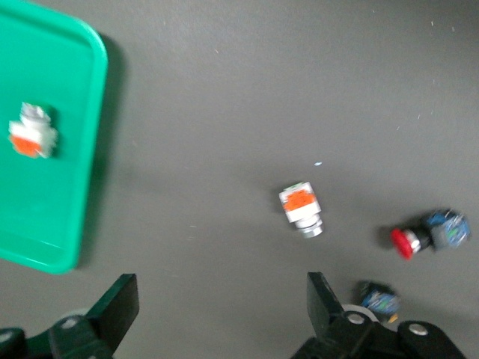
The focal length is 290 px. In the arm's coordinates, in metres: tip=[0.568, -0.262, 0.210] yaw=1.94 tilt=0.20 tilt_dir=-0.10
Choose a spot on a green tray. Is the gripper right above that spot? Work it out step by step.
Green tray: at (54, 61)
Where the gripper would land: (248, 187)
Error right in the picture ≈ -0.229 m
Error up in the picture ≈ 0.159 m
Picture right, in the arm's axes = (cos(yaw), sin(yaw)) = (cos(1.94), sin(1.94)) = (-0.361, 0.933)
Picture up, in the arm's axes = (-sin(yaw), cos(yaw)) = (-0.933, -0.361)
Move = error right × picture right + error up × picture up = -0.229 × (-0.361, 0.933) + 0.159 × (-0.933, -0.361) = (-0.066, -0.271) m
Target = tip + move = (0.568, -0.262) + (-0.066, -0.271) = (0.502, -0.533) m
Length of the move = √((-0.066)² + (-0.271)²) = 0.279 m
Lined up (within 0.02 m)? 0.279 ≥ 0.02, so no
